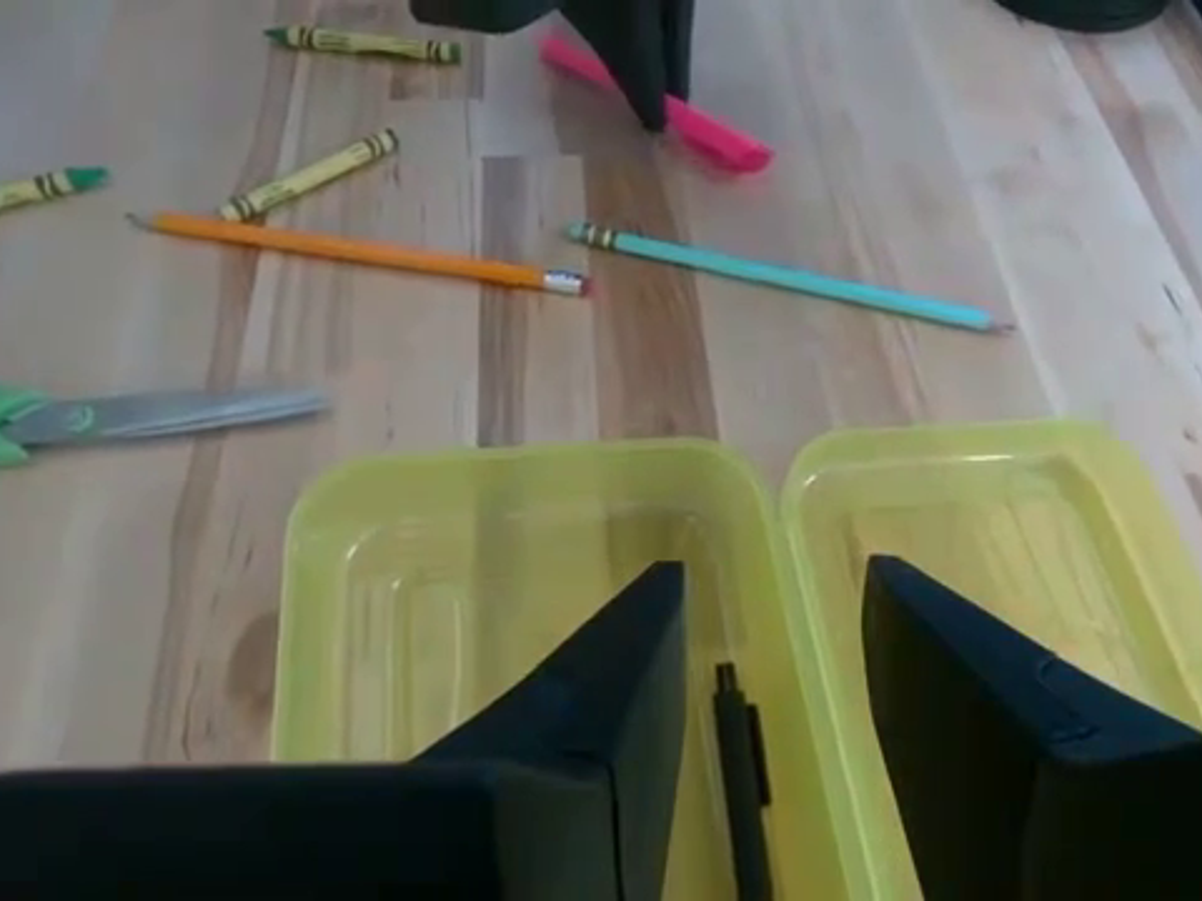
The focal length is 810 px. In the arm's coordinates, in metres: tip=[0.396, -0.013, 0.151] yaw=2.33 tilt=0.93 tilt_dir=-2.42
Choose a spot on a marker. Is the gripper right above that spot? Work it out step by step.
Marker: at (692, 123)
Going straight down, the gripper lands at: (701, 792)
Offset right in the picture ≈ -0.005 m
Offset up in the picture ≈ 0.282 m
Picture right, in the arm's axes = (cos(yaw), sin(yaw)) = (cos(2.33), sin(2.33)) = (-0.688, 0.725)
Picture up, in the arm's axes = (-sin(yaw), cos(yaw)) = (-0.725, -0.688)
Move = offset right × picture right + offset up × picture up = -0.005 × (-0.688, 0.725) + 0.282 × (-0.725, -0.688) = (-0.201, -0.198) m
New position = tip + move = (0.396, -0.013) + (-0.201, -0.198) = (0.195, -0.211) m
Length of the move = √((-0.201)² + (-0.198)²) = 0.282 m
Lined up (within 0.02 m)? 0.282 ≥ 0.02, so no
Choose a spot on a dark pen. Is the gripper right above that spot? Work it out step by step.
Dark pen: at (739, 749)
Going straight down, the gripper lands at: (701, 792)
Offset right in the picture ≈ 0.012 m
Offset up in the picture ≈ 0.011 m
Picture right, in the arm's axes = (cos(yaw), sin(yaw)) = (cos(2.33), sin(2.33)) = (-0.688, 0.725)
Picture up, in the arm's axes = (-sin(yaw), cos(yaw)) = (-0.725, -0.688)
Move = offset right × picture right + offset up × picture up = 0.012 × (-0.688, 0.725) + 0.011 × (-0.725, -0.688) = (-0.016, 0.001) m
New position = tip + move = (0.396, -0.013) + (-0.016, 0.001) = (0.380, -0.012) m
Length of the move = √((-0.016)² + 0.001²) = 0.016 m
Lined up (within 0.02 m)? 0.016 < 0.02, so yes
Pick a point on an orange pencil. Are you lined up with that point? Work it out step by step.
Orange pencil: at (366, 251)
Going straight down, the gripper lands at: (701, 792)
Offset right in the picture ≈ -0.135 m
Offset up in the picture ≈ 0.198 m
Picture right, in the arm's axes = (cos(yaw), sin(yaw)) = (cos(2.33), sin(2.33)) = (-0.688, 0.725)
Picture up, in the arm's axes = (-sin(yaw), cos(yaw)) = (-0.725, -0.688)
Move = offset right × picture right + offset up × picture up = -0.135 × (-0.688, 0.725) + 0.198 × (-0.725, -0.688) = (-0.051, -0.234) m
New position = tip + move = (0.396, -0.013) + (-0.051, -0.234) = (0.345, -0.247) m
Length of the move = √((-0.051)² + (-0.234)²) = 0.239 m
Lined up (within 0.02 m)? 0.239 ≥ 0.02, so no
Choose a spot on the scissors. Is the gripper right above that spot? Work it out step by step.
Scissors: at (51, 429)
Going straight down, the gripper lands at: (701, 792)
Offset right in the picture ≈ -0.223 m
Offset up in the picture ≈ 0.109 m
Picture right, in the arm's axes = (cos(yaw), sin(yaw)) = (cos(2.33), sin(2.33)) = (-0.688, 0.725)
Picture up, in the arm's axes = (-sin(yaw), cos(yaw)) = (-0.725, -0.688)
Move = offset right × picture right + offset up × picture up = -0.223 × (-0.688, 0.725) + 0.109 × (-0.725, -0.688) = (0.074, -0.237) m
New position = tip + move = (0.396, -0.013) + (0.074, -0.237) = (0.470, -0.250) m
Length of the move = √(0.074² + (-0.237)²) = 0.248 m
Lined up (within 0.02 m)? 0.248 ≥ 0.02, so no
